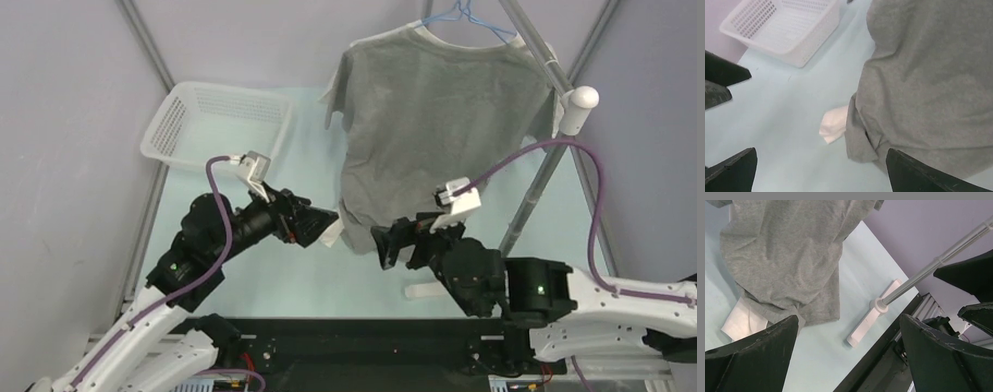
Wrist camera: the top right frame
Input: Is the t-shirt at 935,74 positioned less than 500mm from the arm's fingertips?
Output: yes
